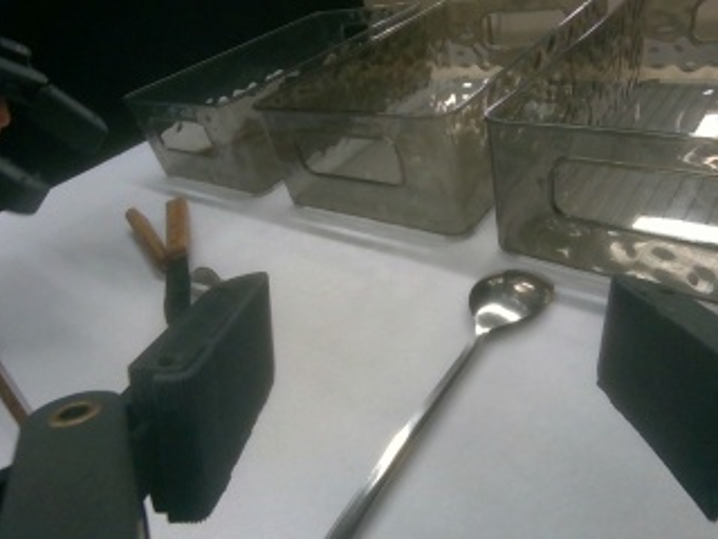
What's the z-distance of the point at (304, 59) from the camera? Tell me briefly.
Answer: Its depth is about 0.578 meters.
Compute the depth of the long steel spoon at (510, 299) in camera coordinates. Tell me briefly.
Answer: The camera is 0.234 meters from the long steel spoon at (510, 299).
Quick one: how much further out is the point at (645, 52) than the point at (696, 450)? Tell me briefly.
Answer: 0.308 meters behind.
